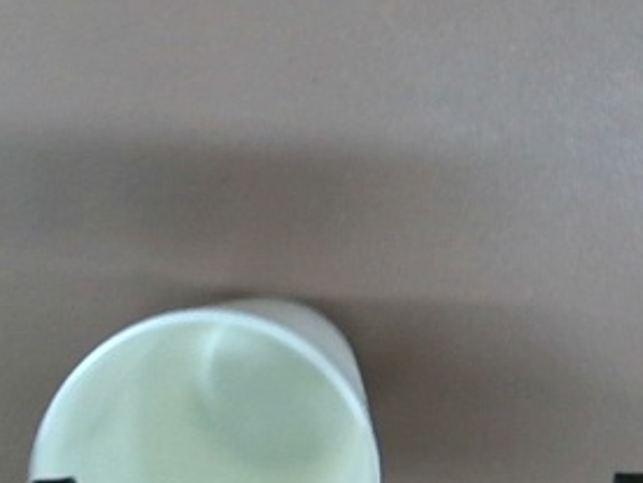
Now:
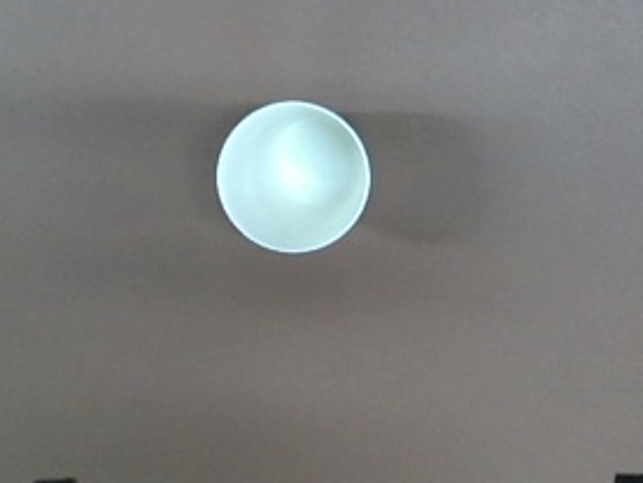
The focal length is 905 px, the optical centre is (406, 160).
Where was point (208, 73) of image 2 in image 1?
[70, 219]
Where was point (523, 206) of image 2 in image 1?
out of view
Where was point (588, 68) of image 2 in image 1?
out of view
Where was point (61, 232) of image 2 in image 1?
out of view
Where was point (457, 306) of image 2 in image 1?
out of view
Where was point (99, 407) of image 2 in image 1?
out of view
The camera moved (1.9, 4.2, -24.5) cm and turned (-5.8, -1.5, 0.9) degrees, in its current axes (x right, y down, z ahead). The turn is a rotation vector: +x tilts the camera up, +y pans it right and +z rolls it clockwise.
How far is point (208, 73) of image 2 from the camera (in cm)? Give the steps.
Match in image 1: (70, 219)
Lens distortion: small
With the camera's turn undone = (70, 219) rotated by (5.8, 1.5, -0.9) degrees = (98, 132)
Parallax in x = 98 − 208 = -110 px
Pixels from centre = 98 − 406 = -308 px
Depth = (focal length × move right − pixels from centre × move ahead) ÷ parallax = (905 × 1.9 − (-308) × (-24.5)) ÷ (-110) = (1719.5 − 7546) ÷ (-110) = -5826.5 ÷ (-110) = 53.0 cm
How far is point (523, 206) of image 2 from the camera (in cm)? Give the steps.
Match in image 1: out of view, so can't triangulate
Estimated depth ≈ 52.3 cm
